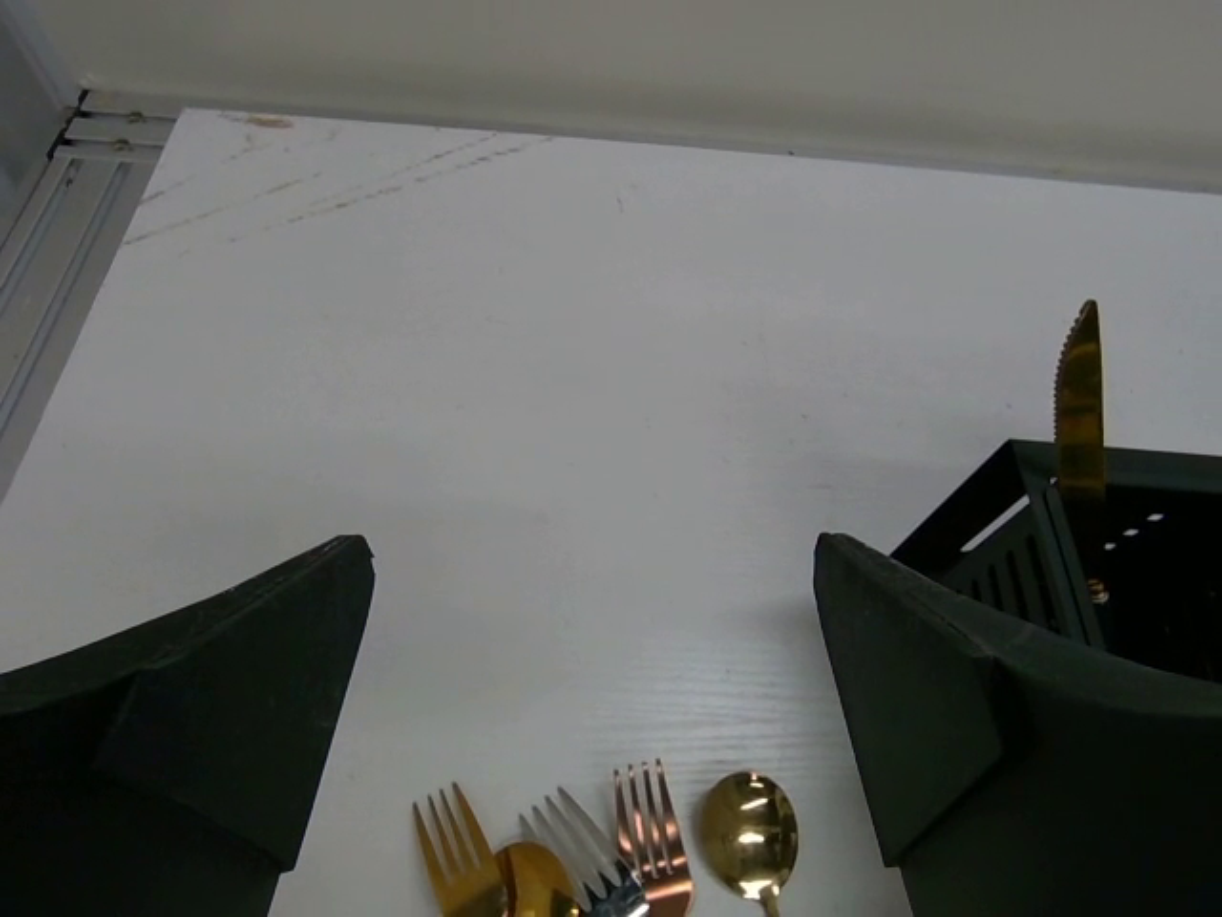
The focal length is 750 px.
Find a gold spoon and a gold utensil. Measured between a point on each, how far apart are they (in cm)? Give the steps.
Gold spoon: pixel (749, 822), depth ≈ 28.6 cm
Gold utensil: pixel (468, 887), depth ≈ 27.2 cm
Offset across the image ≈ 10.7 cm
Depth offset = 28.6 - 27.2 = 1.4 cm
Total distance = √(offset across the image² + depth offset²) = √(10.7² + 1.4²) = 10.8 cm
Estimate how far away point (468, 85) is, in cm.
52.1
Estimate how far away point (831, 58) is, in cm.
50.8
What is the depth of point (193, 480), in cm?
35.6
